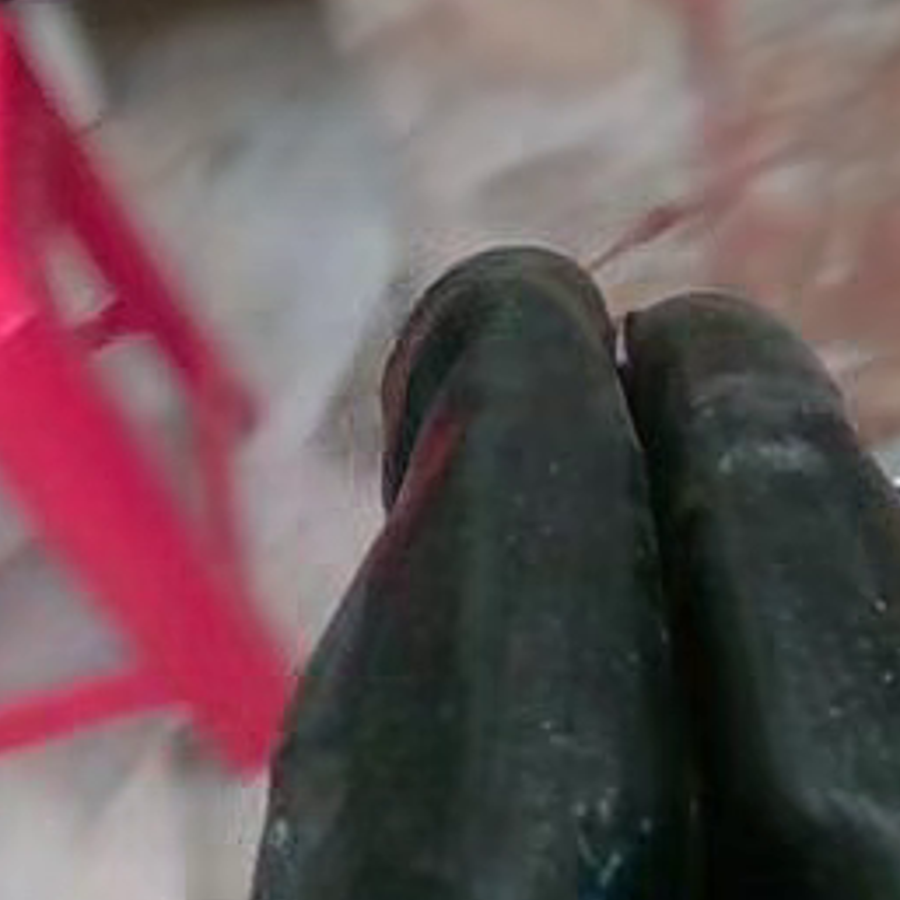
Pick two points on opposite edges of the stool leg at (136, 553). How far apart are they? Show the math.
Physical size ~ 6.3 cm
Edge pixels: (88, 591), (182, 518)
Size in the image = sqrt((182 - 88)**2 + (591 - 518)**2) = 119 px
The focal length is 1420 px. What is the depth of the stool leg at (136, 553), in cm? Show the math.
Depth = focal length * physical size / size in the image = 1420 * 6.3 / 119 = 75.2 cm
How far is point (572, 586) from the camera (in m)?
0.060
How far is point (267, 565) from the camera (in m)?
1.026
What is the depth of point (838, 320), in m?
0.686
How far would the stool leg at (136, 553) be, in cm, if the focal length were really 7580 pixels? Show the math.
Depth = focal length * physical size / size in the image = 7580 * 6.3 / 119 = 401.3 cm
